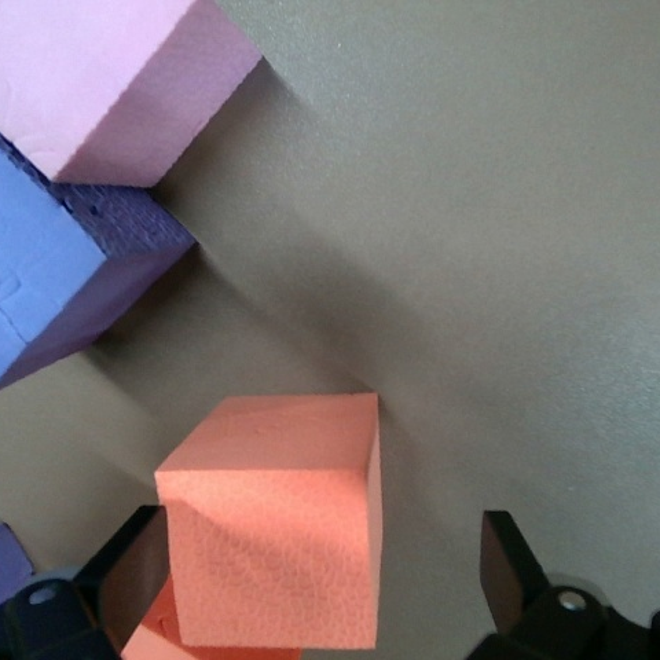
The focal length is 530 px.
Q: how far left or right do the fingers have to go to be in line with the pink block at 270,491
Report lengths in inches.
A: 0.6 in left, more or less.
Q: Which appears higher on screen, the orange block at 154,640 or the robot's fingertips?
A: In the picture, the robot's fingertips appear higher than the orange block at 154,640.
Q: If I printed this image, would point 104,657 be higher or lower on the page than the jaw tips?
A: Point 104,657 is lower in the image.
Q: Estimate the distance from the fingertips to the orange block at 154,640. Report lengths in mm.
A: It's 64 mm.
